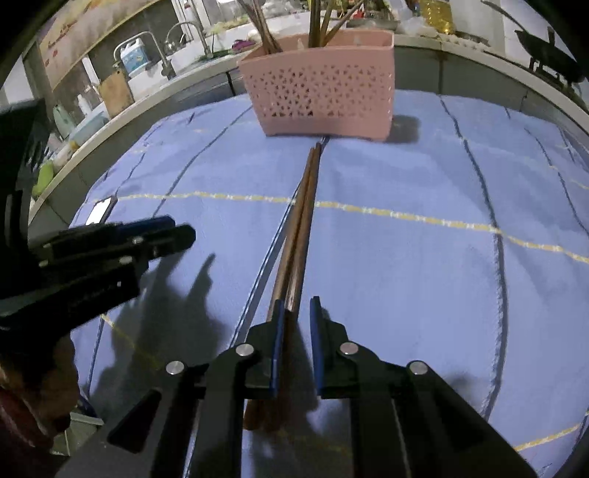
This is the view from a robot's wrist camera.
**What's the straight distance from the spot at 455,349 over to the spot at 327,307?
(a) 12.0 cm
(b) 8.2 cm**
(b)

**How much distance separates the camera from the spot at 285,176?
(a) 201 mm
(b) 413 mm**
(a)

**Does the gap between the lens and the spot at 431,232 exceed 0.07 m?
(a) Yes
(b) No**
(a)

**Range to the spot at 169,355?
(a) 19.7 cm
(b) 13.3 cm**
(b)

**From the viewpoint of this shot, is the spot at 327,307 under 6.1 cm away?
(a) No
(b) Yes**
(a)

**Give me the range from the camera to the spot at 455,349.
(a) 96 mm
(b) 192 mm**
(a)

